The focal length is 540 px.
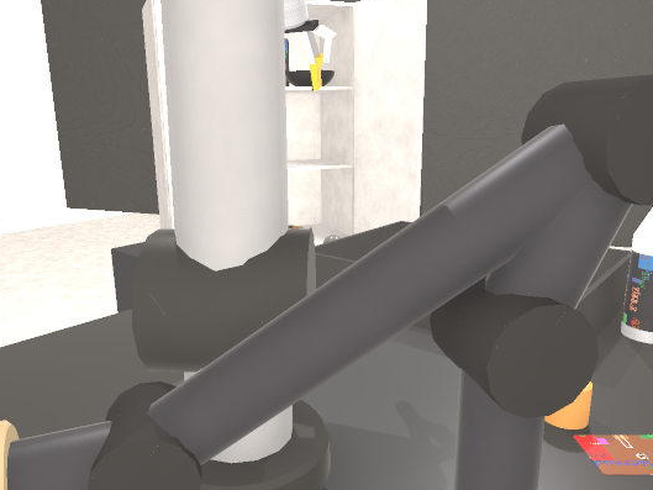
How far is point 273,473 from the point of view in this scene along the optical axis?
375 millimetres

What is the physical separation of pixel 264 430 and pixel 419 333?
355 mm

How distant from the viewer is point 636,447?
18.55 inches

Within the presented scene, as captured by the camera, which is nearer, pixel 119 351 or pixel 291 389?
pixel 291 389

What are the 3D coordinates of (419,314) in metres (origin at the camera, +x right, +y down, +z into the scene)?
(0.047, 0.035, 0.275)

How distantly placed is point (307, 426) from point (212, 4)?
31.6 centimetres

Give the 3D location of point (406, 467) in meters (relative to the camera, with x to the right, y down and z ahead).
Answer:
(0.065, 0.180, 0.439)

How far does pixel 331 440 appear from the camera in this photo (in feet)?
1.555

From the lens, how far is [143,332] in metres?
0.351

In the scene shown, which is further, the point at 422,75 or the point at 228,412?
the point at 422,75

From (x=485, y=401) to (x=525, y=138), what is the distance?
14.1cm

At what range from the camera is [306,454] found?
39.6cm

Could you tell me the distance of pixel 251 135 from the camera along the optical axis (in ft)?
1.128

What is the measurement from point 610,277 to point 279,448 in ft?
1.685

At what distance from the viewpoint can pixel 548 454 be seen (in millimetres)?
461

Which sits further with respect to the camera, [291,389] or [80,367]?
[80,367]

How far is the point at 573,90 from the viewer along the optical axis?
0.275 meters
